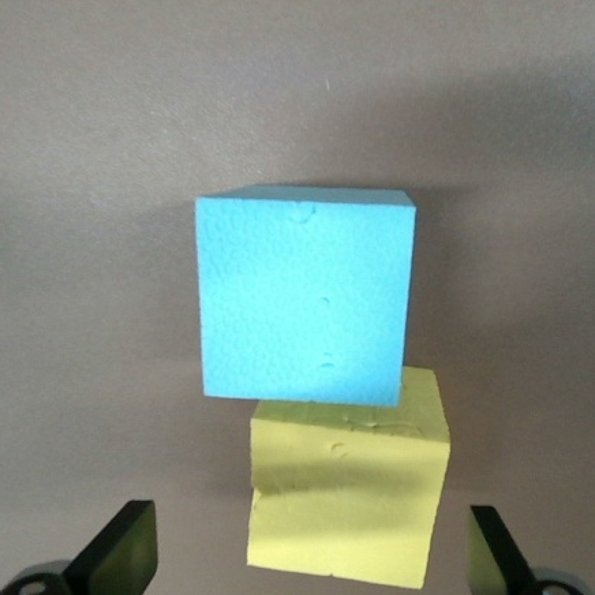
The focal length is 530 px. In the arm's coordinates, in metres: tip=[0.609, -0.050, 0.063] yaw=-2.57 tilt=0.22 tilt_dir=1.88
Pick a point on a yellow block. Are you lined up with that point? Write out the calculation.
Yellow block: at (348, 476)
Going straight down, the gripper lands at: (316, 511)
Error right in the image ≈ 0.012 m
Error up in the image ≈ 0.013 m
Image right, in the arm's axes = (cos(yaw), sin(yaw)) = (cos(-2.57), sin(-2.57)) = (-0.841, -0.541)
Image up, in the arm's axes = (-sin(yaw), cos(yaw)) = (0.541, -0.841)
Move = error right × image right + error up × image up = 0.012 × (-0.841, -0.541) + 0.013 × (0.541, -0.841) = (-0.003, -0.017) m
Goal = tip + move = (0.609, -0.050) + (-0.003, -0.017) = (0.606, -0.067) m
Distance to move = √((-0.003)² + (-0.017)²) = 0.017 m
Lined up (within 0.02 m)? 0.017 < 0.02, so yes
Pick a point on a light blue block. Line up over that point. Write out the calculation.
Light blue block: at (303, 265)
Going straight down, the gripper lands at: (316, 511)
Error right in the image ≈ 0.001 m
Error up in the image ≈ 0.083 m
Image right, in the arm's axes = (cos(yaw), sin(yaw)) = (cos(-2.57), sin(-2.57)) = (-0.841, -0.541)
Image up, in the arm's axes = (-sin(yaw), cos(yaw)) = (0.541, -0.841)
Move = error right × image right + error up × image up = 0.001 × (-0.841, -0.541) + 0.083 × (0.541, -0.841) = (0.044, -0.070) m
Goal = tip + move = (0.609, -0.050) + (0.044, -0.070) = (0.653, -0.120) m
Distance to move = √(0.044² + (-0.070)²) = 0.083 m
Lined up before the move (within 0.02 m)? 0.083 ≥ 0.02, so no
